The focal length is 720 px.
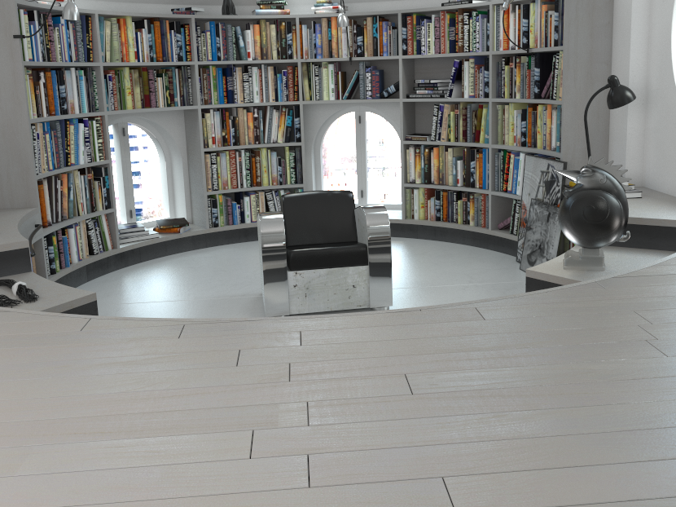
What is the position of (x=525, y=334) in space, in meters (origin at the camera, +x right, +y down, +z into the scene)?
(0.59, 0.25, 2.27)

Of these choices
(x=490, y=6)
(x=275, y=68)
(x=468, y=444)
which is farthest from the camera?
(x=275, y=68)

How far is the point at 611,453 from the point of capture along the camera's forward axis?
1568 mm

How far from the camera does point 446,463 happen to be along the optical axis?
156cm

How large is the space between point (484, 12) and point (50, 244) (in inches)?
152

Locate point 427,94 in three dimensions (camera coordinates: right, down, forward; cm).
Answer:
(79, -140, 627)

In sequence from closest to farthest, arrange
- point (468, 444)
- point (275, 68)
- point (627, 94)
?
1. point (468, 444)
2. point (627, 94)
3. point (275, 68)

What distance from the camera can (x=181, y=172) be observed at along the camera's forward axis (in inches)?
265

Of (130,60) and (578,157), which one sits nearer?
(578,157)

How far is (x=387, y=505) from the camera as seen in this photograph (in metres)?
1.42

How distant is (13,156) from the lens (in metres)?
4.84

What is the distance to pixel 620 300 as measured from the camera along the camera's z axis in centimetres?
256

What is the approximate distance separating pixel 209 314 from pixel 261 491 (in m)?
3.36

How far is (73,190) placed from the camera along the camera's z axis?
5.53 meters

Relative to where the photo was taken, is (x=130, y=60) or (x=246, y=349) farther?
(x=130, y=60)

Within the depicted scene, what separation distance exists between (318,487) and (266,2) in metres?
5.64

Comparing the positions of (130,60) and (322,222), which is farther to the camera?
(130,60)

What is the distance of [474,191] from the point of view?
617 centimetres

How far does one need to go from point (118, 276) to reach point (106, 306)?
2.57 feet

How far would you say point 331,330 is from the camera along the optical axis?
2376 mm

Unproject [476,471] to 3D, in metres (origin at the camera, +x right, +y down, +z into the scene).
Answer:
(0.29, 0.45, 1.52)

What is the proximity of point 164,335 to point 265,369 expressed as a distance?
0.48 metres

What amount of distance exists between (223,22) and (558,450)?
580 centimetres
